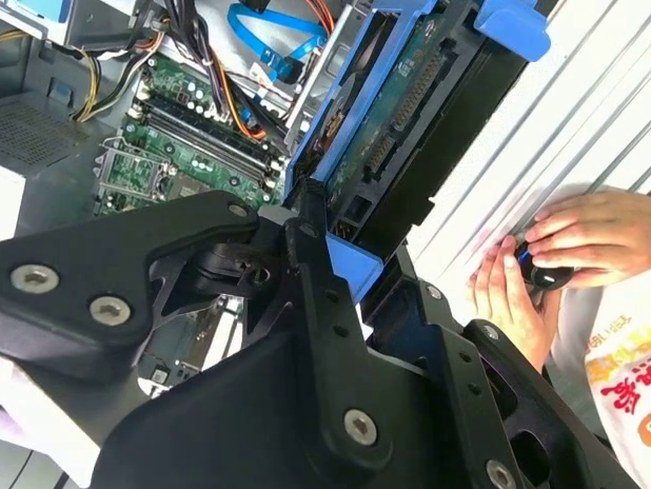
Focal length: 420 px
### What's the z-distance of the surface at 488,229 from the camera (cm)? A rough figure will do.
It's roughly 49 cm from the lens.

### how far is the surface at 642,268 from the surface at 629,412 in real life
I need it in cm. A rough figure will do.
Around 27 cm.

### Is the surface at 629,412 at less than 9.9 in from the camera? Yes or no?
no

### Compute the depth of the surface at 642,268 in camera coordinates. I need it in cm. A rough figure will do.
I'd estimate 43 cm.

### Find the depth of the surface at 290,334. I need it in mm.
It's roughly 83 mm from the lens.

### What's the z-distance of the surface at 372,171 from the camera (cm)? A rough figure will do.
It's roughly 12 cm from the lens.

